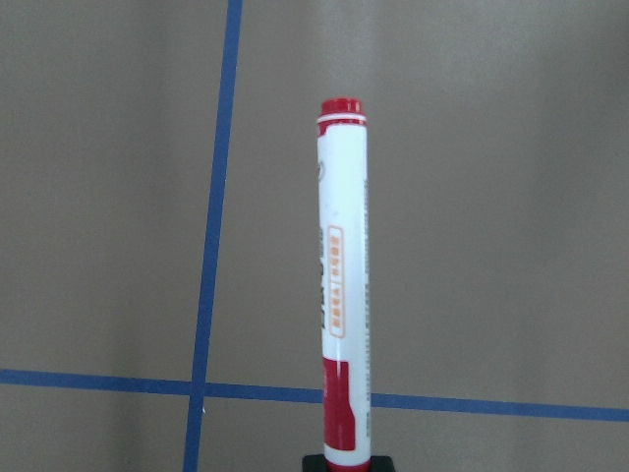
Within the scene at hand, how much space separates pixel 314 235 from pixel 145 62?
0.552 feet

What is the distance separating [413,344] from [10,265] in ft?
0.95

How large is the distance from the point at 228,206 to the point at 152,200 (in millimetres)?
52

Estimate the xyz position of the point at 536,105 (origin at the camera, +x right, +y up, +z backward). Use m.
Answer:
(0.167, 0.100, -0.344)

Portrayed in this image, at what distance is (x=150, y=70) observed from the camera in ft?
1.04

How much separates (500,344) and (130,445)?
0.917 feet

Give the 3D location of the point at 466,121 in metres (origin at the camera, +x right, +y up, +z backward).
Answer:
(0.113, 0.087, -0.339)

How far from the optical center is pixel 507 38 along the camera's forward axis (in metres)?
0.34

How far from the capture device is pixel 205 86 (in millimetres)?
320

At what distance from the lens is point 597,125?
35.0 centimetres

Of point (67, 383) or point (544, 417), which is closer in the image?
point (67, 383)

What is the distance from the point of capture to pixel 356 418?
0.417 feet

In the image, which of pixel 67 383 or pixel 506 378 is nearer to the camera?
pixel 67 383

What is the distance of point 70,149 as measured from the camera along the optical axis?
0.31 metres

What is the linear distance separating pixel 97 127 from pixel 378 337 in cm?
24.8

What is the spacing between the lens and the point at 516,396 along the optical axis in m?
0.35

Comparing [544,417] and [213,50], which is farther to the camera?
[544,417]

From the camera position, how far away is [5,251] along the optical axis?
30.9cm

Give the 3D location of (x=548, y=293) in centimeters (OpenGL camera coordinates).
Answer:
(17.9, -4.3, -34.9)

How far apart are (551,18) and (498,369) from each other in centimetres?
26.9

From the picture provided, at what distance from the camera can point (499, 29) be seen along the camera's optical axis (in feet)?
1.12
